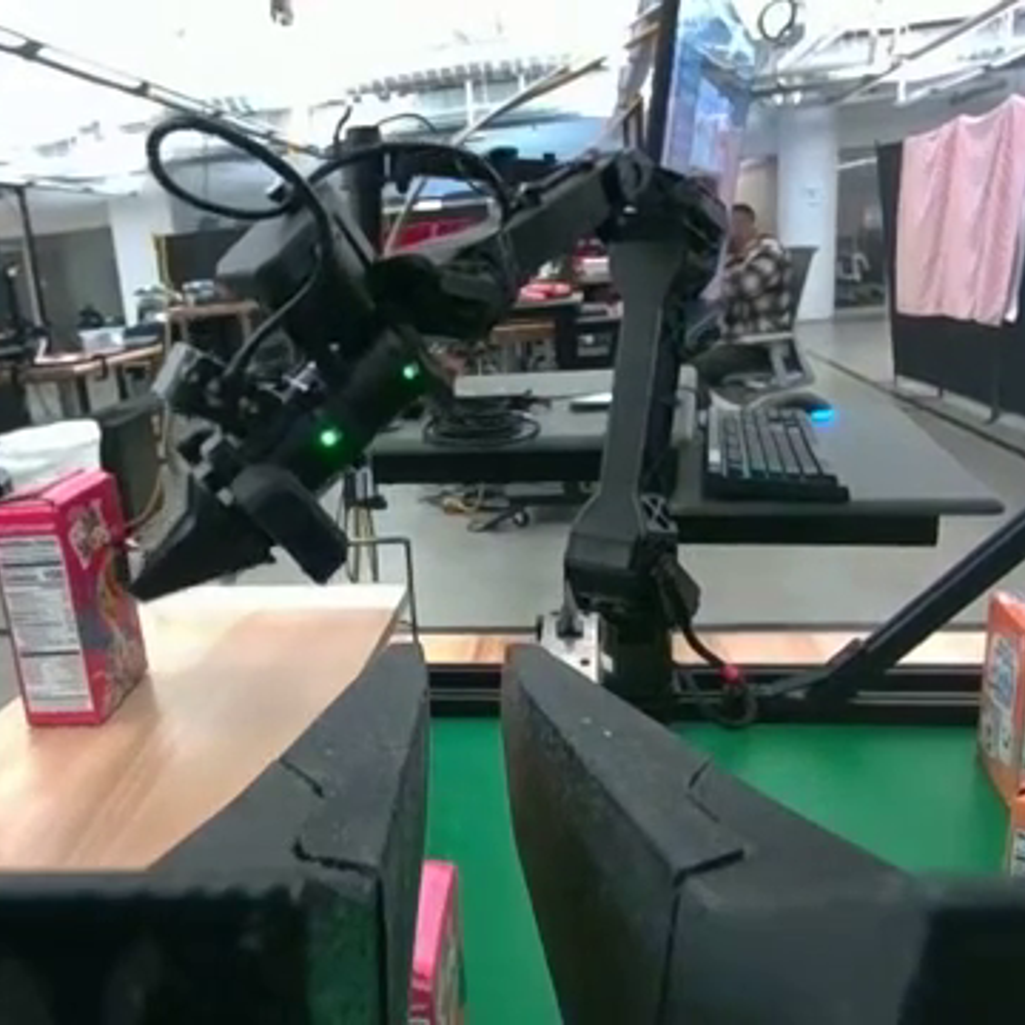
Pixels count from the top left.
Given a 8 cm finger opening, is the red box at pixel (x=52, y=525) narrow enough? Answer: yes
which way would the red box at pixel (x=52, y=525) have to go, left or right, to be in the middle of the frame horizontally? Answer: right
